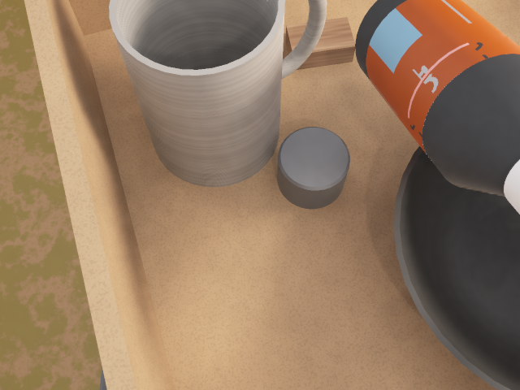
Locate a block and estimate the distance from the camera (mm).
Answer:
[328, 45], 377 mm

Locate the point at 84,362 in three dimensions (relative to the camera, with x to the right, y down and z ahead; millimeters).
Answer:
(-330, 315, 1108)

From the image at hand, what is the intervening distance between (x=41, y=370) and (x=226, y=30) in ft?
3.13

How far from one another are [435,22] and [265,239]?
152 mm

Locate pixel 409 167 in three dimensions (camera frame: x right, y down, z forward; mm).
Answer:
(78, -14, 308)

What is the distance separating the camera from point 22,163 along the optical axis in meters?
1.28

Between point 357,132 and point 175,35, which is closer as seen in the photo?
point 175,35

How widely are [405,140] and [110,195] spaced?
186 millimetres

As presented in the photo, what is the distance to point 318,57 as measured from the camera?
0.38 metres

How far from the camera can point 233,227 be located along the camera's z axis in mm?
344

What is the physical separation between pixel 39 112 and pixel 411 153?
1.15 meters

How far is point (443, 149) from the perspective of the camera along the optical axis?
228 millimetres

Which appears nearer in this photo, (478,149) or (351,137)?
(478,149)

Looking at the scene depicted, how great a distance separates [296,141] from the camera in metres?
0.33

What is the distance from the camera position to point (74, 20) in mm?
368

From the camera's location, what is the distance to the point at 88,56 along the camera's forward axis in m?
0.39

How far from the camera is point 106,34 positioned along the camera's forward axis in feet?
1.32

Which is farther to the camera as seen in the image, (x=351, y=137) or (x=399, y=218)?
(x=351, y=137)
